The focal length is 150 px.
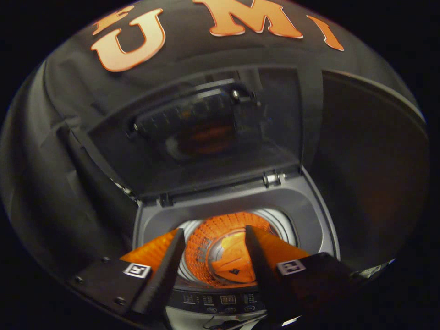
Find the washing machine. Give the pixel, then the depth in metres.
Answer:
[311,206], 0.221 metres

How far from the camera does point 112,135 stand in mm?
205

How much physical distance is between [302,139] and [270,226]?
0.219 meters

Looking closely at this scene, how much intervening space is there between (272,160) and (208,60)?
17.53 inches

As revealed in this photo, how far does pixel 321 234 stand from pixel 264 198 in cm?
14.4

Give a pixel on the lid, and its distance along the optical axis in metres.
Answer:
(210,137), 0.233 metres

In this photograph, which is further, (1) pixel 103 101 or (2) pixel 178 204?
(1) pixel 103 101

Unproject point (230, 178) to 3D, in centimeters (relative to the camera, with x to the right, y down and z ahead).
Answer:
(2.1, 3.0, 28.9)

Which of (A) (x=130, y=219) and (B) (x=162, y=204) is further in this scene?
(A) (x=130, y=219)

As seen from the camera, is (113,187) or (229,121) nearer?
(229,121)

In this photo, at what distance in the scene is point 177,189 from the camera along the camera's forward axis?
301mm

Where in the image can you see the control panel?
(222, 300)

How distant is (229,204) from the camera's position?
11.68 inches

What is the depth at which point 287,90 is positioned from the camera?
186 mm

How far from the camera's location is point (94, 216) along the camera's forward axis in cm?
45.6

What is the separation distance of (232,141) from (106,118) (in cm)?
21.8

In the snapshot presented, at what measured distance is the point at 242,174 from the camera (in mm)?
285

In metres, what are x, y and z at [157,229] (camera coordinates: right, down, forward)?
(-0.144, 0.169, 0.292)

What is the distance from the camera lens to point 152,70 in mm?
398

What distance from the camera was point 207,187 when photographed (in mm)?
300
